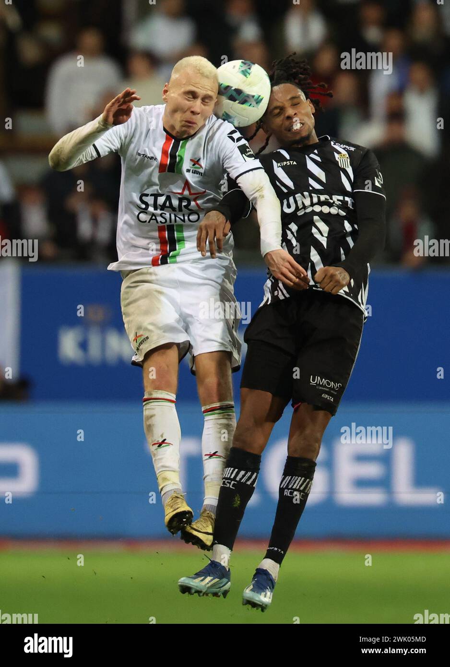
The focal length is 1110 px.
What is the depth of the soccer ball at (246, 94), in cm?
544.5
